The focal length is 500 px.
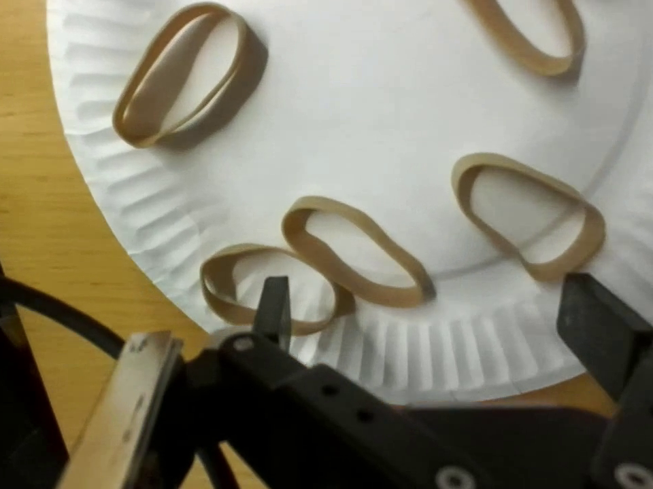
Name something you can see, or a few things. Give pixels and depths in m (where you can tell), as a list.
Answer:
- plate [367,123]: 0.162 m
- outer band [218,282]
- single band [579,249]

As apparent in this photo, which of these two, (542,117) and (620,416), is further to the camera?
(542,117)

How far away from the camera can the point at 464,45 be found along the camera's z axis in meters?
0.148

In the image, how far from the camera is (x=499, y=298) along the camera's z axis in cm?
17.2

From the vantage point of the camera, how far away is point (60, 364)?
9.12 inches

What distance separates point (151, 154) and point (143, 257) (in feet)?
0.125

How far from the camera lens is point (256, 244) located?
18.2cm

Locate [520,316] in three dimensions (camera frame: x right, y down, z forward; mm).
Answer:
(67, 25, 171)

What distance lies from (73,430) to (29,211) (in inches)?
4.47

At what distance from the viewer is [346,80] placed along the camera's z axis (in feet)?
0.519

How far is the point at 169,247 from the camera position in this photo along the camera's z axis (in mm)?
188

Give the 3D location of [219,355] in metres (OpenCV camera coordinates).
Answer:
(-0.024, 0.025, 0.114)

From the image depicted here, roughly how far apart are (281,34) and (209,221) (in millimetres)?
70

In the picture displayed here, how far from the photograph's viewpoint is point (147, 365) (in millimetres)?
106

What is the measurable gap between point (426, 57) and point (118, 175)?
0.379 ft

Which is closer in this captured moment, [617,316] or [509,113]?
[617,316]

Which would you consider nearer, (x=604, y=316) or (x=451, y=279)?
(x=604, y=316)

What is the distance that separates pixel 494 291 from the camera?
0.172m
